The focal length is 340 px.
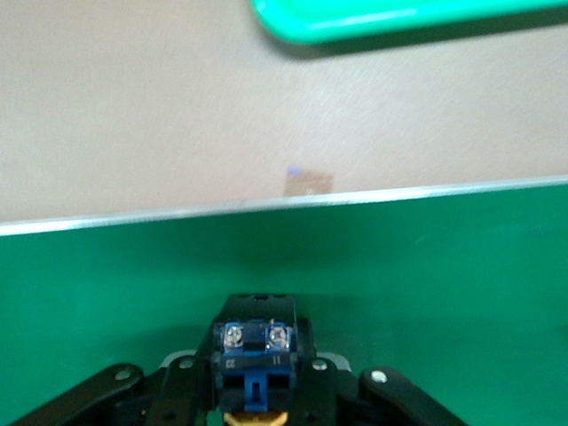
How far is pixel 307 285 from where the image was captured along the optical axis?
14.8 cm

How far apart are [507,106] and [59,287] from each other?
258 millimetres

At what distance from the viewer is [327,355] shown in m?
0.15

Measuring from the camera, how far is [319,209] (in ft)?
0.47

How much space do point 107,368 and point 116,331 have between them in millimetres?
47

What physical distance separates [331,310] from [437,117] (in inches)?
5.32

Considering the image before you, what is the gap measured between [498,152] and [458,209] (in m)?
0.09

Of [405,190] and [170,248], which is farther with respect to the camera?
[405,190]

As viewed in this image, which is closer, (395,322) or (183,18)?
(395,322)

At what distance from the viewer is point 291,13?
182mm

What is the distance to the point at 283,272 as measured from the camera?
5.82 inches

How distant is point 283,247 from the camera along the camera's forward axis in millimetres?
146

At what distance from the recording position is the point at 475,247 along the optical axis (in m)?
0.14

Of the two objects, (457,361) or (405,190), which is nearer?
(457,361)

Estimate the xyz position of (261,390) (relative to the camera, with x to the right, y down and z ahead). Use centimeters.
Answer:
(-0.8, 5.8, 11.3)

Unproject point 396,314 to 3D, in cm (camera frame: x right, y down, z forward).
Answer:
(4.8, 4.3, 14.9)

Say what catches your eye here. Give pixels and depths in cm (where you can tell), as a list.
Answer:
- yellow cap (256,414)
- button (257,351): 11.7 cm

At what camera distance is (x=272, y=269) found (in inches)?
5.82
